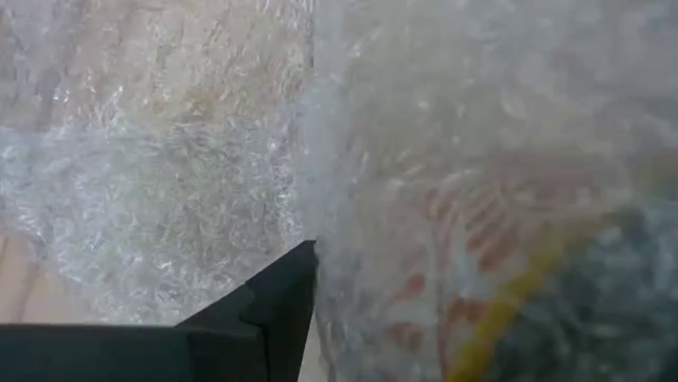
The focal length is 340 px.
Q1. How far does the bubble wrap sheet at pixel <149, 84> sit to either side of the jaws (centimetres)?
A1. 7.9 centimetres to the left

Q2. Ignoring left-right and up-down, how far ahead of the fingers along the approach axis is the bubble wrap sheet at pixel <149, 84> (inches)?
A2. 1.3 inches

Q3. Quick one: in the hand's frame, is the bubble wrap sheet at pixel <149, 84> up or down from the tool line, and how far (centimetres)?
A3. 4.9 centimetres up

